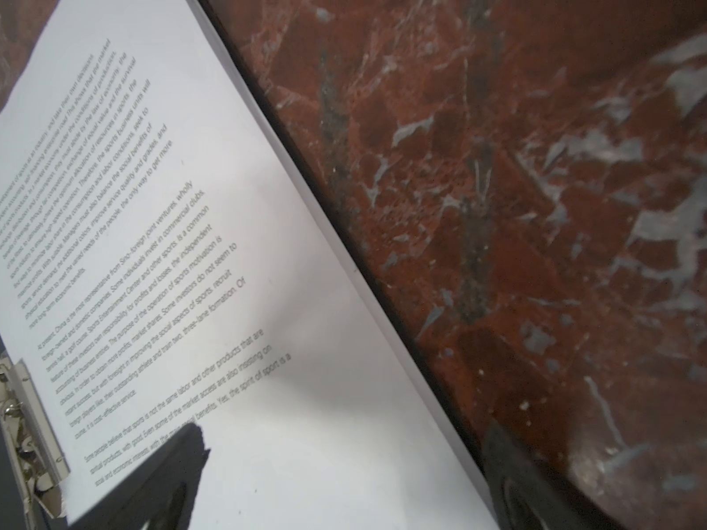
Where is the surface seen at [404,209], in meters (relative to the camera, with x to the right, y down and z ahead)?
(0.017, -0.018, 0.104)

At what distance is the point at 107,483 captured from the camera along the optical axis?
0.152m

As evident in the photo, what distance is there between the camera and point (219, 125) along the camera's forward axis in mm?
123

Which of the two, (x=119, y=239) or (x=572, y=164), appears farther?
(x=119, y=239)

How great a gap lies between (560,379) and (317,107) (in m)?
0.118

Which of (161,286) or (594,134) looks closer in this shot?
(594,134)

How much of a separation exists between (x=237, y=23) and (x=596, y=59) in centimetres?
12.6

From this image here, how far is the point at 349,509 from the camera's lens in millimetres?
113

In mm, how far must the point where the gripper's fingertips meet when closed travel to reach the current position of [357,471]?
30

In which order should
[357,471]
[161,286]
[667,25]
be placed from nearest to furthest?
[667,25] → [357,471] → [161,286]

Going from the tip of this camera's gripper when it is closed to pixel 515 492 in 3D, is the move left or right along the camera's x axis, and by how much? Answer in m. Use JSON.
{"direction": "right", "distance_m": 0.048}

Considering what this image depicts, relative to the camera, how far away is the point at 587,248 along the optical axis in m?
0.089

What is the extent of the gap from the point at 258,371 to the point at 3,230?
19.8 cm

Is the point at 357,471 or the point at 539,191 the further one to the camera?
the point at 357,471

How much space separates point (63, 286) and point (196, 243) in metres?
0.100

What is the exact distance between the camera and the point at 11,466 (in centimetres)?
18.7

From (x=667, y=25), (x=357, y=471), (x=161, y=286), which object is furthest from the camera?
(x=161, y=286)

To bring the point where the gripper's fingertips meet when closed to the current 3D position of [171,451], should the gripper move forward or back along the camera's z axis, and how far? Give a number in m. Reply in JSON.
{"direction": "back", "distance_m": 0.017}

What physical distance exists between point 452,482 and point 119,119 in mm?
204

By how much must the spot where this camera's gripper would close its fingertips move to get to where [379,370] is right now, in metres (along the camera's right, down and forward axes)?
(0.015, -0.015, 0.015)

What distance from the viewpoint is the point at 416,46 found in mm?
101

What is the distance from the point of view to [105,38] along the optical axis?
0.141 m

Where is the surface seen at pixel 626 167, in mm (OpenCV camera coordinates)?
(74, -25, 86)

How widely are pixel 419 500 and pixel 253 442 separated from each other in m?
0.068

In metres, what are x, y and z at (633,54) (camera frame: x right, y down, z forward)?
(0.075, -0.053, 0.084)

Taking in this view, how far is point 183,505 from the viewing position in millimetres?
80

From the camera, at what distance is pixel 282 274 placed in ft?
0.387
